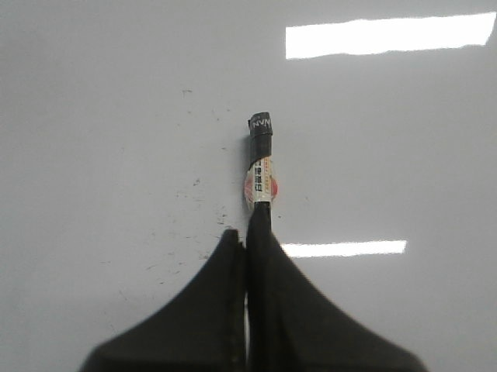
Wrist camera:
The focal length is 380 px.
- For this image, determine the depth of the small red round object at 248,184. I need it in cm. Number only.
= 33.2
